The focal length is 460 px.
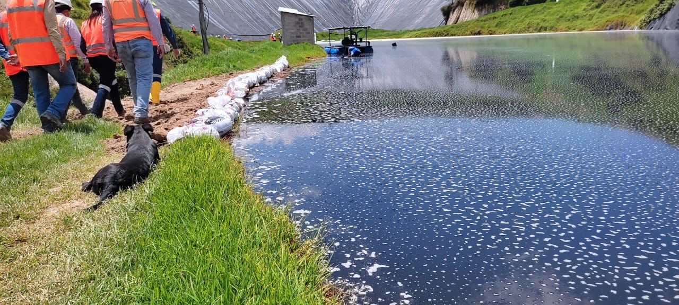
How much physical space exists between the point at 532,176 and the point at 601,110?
114 inches

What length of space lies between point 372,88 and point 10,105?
5673 mm

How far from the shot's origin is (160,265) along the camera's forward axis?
212 cm

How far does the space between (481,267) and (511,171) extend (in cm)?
153

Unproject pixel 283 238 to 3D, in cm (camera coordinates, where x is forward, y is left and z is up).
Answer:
(257, 31, -48)

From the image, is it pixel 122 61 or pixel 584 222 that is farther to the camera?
pixel 122 61

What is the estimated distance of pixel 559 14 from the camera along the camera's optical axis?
1972 inches

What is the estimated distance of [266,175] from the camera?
12.5ft

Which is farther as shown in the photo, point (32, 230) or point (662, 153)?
point (662, 153)

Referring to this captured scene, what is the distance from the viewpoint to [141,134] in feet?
13.7

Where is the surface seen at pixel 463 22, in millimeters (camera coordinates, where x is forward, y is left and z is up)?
(60750, -16336, 17103)

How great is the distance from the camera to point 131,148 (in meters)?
3.89

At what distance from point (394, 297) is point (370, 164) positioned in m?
1.95

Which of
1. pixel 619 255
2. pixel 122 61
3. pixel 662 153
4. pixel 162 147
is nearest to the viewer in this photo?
pixel 619 255

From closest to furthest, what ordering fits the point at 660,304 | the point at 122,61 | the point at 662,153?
the point at 660,304
the point at 662,153
the point at 122,61

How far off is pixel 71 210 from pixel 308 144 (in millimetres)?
2247

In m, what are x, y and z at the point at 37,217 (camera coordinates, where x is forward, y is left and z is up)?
(3.03, 1.98, -0.43)

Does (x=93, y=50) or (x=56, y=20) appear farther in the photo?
(x=93, y=50)

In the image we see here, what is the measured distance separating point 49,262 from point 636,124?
539 cm

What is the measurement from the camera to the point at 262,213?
2.77m

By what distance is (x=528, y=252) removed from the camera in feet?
7.95

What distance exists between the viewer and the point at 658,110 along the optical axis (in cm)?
557

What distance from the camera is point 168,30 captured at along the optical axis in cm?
698
